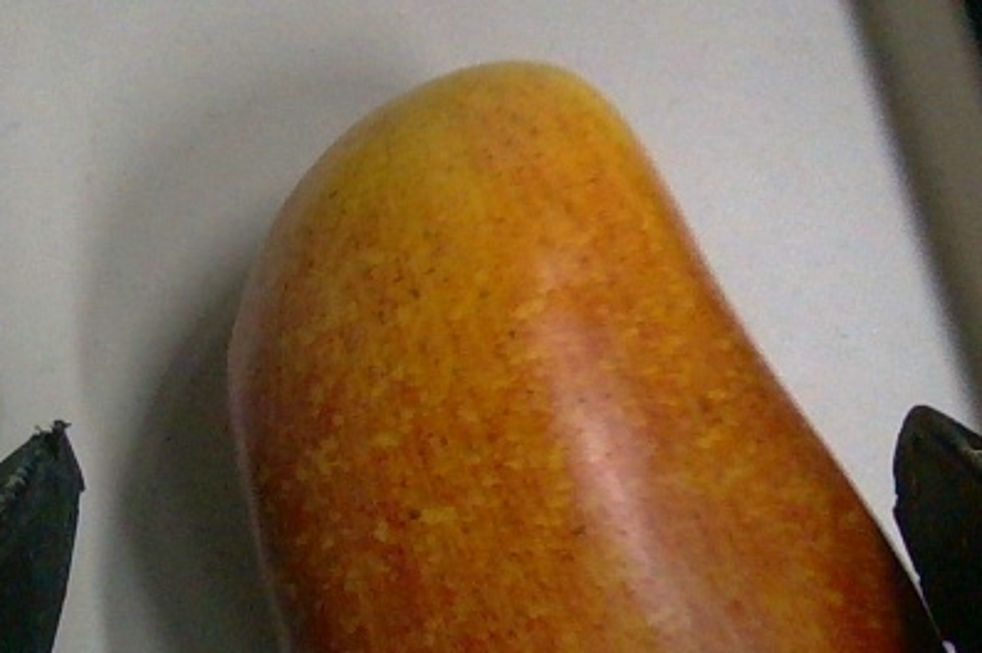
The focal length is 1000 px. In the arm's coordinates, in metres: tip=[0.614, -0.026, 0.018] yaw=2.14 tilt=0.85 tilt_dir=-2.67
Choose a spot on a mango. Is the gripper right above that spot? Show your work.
Mango: pixel (567, 476)
Spot straight below the gripper: (480, 471)
Error right in the image ≈ 0.003 m
Error up in the image ≈ -0.003 m
Image right, in the arm's axes = (cos(yaw), sin(yaw)) = (cos(2.14), sin(2.14)) = (-0.539, 0.842)
Image up, in the arm's axes = (-sin(yaw), cos(yaw)) = (-0.842, -0.539)
Move = error right × image right + error up × image up = 0.003 × (-0.539, 0.842) + (-0.003) × (-0.842, -0.539) = (0.001, 0.004) m
Goal = tip + move = (0.614, -0.026) + (0.001, 0.004) = (0.615, -0.022) m
Distance to move = √(0.001² + 0.004²) = 0.004 m
Lined up (within 0.02 m)? 0.004 < 0.02, so yes
